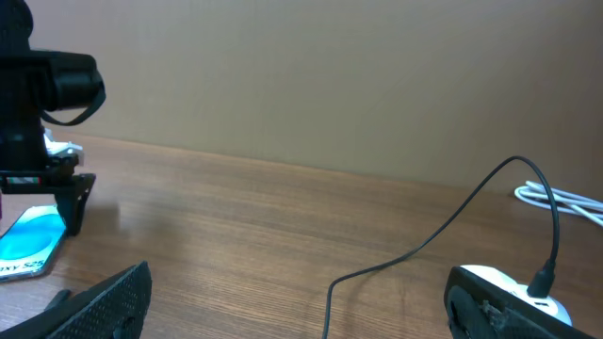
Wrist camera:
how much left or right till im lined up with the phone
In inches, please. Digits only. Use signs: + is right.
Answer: -12.9
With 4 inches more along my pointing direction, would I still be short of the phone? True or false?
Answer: True.
